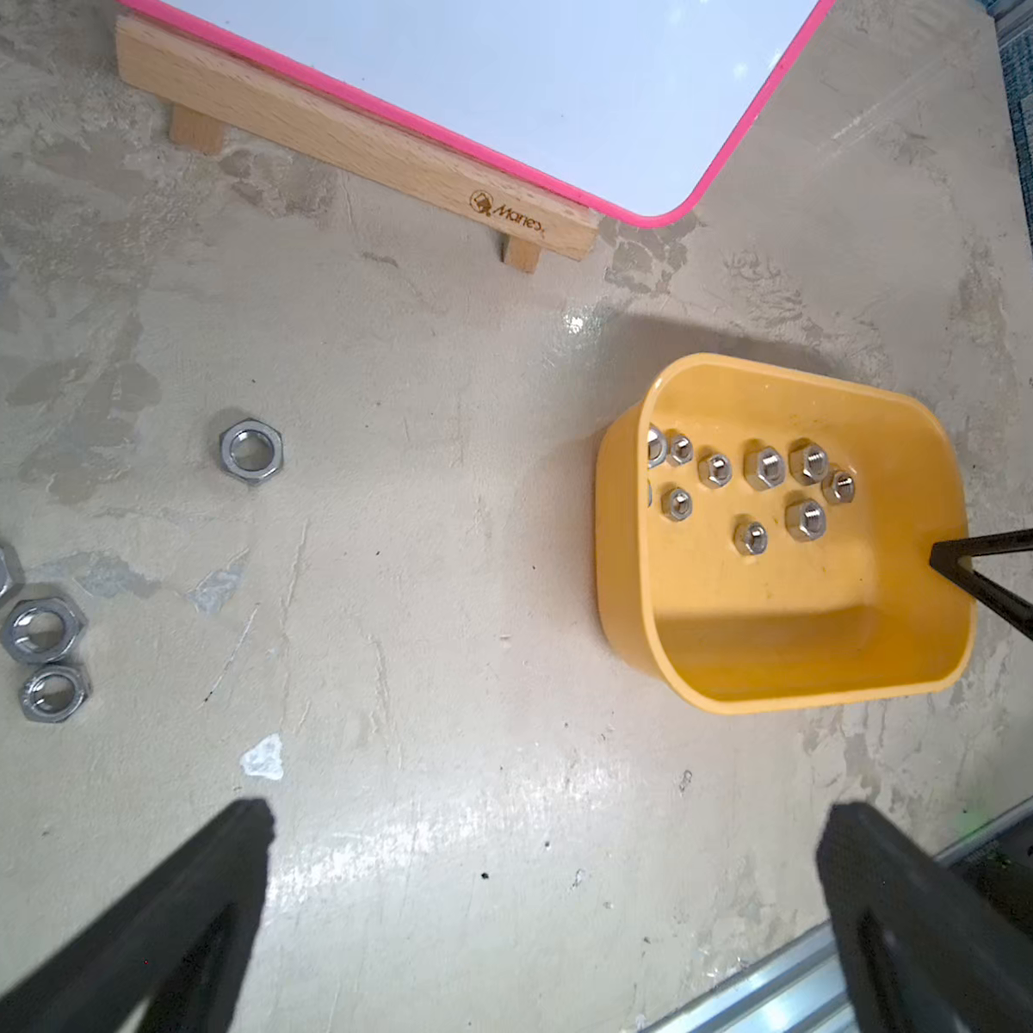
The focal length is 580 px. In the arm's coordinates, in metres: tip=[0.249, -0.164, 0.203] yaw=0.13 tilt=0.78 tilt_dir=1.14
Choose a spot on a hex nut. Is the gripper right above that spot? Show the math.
Hex nut: pixel (246, 432)
Where the gripper would land: (361, 688)
Error right in the image ≈ -0.052 m
Error up in the image ≈ 0.101 m
Image right, in the arm's axes = (cos(yaw), sin(yaw)) = (cos(0.13), sin(0.13)) = (0.992, 0.130)
Image up, in the arm's axes = (-sin(yaw), cos(yaw)) = (-0.130, 0.992)
Move = error right × image right + error up × image up = -0.052 × (0.992, 0.130) + 0.101 × (-0.130, 0.992) = (-0.065, 0.093) m
New position = tip + move = (0.249, -0.164) + (-0.065, 0.093) = (0.184, -0.071) m
Length of the move = √((-0.065)² + 0.093²) = 0.113 m
Lined up (within 0.02 m)? 0.113 ≥ 0.02, so no
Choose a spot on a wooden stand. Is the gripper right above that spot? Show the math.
Wooden stand: pixel (217, 91)
Where the gripper would land: (361, 688)
Error right in the image ≈ -0.070 m
Error up in the image ≈ 0.205 m
Image right, in the arm's axes = (cos(yaw), sin(yaw)) = (cos(0.13), sin(0.13)) = (0.992, 0.130)
Image up, in the arm's axes = (-sin(yaw), cos(yaw)) = (-0.130, 0.992)
Move = error right × image right + error up × image up = -0.070 × (0.992, 0.130) + 0.205 × (-0.130, 0.992) = (-0.096, 0.194) m
New position = tip + move = (0.249, -0.164) + (-0.096, 0.194) = (0.153, 0.030) m
Length of the move = √((-0.096)² + 0.194²) = 0.216 m
Lined up (within 0.02 m)? 0.216 ≥ 0.02, so no
